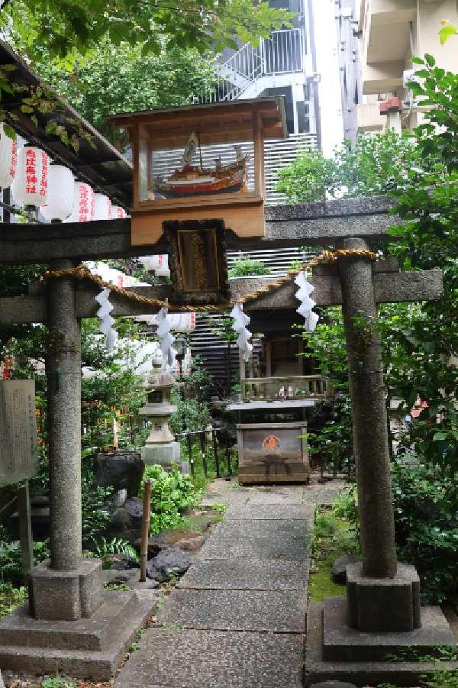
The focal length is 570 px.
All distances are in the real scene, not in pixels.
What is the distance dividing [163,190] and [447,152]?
2.86 metres

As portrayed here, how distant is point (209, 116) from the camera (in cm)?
552

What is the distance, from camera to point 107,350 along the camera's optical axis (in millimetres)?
9518

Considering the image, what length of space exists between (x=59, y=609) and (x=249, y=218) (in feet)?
13.9

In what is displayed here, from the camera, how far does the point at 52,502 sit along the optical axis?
5.91m

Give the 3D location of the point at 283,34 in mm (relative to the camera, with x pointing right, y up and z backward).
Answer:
(2147, 12155, -22648)

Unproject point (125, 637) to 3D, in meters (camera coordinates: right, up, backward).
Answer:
(-1.00, -2.85, -5.56)

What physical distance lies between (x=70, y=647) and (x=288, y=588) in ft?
8.74

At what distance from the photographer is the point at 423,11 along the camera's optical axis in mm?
10999

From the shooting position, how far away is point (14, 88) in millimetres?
5222

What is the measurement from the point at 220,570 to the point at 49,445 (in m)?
3.09

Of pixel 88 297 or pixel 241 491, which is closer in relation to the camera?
pixel 88 297

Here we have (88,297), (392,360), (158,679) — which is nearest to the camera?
(392,360)

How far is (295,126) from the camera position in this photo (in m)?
21.4

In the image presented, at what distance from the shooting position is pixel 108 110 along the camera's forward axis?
15.4 metres

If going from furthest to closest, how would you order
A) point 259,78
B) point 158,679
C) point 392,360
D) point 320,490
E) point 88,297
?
1. point 259,78
2. point 320,490
3. point 88,297
4. point 158,679
5. point 392,360

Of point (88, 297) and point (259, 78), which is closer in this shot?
point (88, 297)

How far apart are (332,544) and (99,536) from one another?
3.43 meters

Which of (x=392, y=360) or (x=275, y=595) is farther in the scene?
(x=275, y=595)

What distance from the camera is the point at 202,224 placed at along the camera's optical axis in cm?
546

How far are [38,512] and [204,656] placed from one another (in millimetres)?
3729

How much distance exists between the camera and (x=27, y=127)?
6.40 meters

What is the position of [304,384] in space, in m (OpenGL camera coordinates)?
(2.07, -1.10, -15.63)
